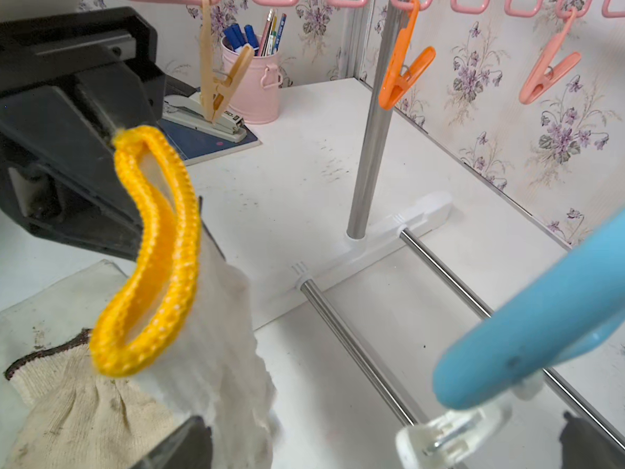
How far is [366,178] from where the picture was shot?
0.366 m

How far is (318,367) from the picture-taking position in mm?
375

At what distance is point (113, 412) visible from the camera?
1.008 ft

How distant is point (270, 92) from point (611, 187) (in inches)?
23.83

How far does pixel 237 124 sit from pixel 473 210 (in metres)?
0.417

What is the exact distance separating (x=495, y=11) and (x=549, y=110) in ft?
0.622

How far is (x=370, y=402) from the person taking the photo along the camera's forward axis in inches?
13.92

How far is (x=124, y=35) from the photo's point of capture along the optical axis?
0.168 meters

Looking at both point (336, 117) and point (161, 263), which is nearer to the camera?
point (161, 263)

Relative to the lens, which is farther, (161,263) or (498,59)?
(498,59)

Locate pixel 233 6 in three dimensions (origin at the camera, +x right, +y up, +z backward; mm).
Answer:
(-142, 407, -719)

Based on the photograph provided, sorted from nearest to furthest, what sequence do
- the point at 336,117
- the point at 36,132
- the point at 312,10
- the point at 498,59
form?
1. the point at 36,132
2. the point at 498,59
3. the point at 336,117
4. the point at 312,10

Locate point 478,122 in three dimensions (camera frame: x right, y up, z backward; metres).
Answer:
(0.340, 0.212, -0.668)

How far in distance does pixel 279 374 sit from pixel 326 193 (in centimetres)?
28.1

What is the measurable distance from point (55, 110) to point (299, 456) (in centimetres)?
29.7

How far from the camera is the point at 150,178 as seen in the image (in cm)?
12.7

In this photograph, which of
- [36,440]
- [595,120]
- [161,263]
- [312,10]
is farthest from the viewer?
[312,10]

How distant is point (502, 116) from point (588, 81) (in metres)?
0.151

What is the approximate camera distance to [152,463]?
3.36 inches

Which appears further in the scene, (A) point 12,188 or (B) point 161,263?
(A) point 12,188

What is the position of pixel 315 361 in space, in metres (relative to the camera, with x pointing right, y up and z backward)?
(0.007, -0.125, -0.380)

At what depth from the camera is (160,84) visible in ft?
0.582

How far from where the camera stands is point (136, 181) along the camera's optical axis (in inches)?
4.53
